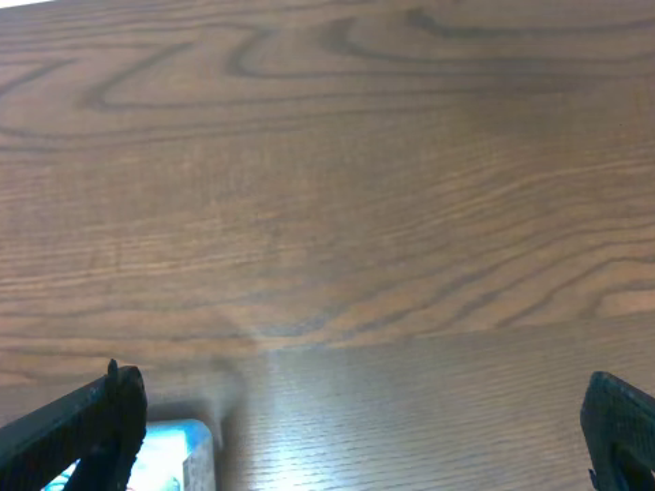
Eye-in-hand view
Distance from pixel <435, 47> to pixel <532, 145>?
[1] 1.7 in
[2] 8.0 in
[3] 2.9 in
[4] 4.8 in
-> 4
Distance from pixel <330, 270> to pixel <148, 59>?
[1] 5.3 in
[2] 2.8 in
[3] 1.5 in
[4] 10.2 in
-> 4
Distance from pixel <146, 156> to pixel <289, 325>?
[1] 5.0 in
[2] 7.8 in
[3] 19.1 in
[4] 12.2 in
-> 2
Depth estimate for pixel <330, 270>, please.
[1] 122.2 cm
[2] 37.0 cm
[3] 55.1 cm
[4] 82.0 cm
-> 2
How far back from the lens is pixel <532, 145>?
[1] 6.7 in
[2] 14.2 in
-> 2
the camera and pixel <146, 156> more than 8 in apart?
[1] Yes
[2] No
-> 1
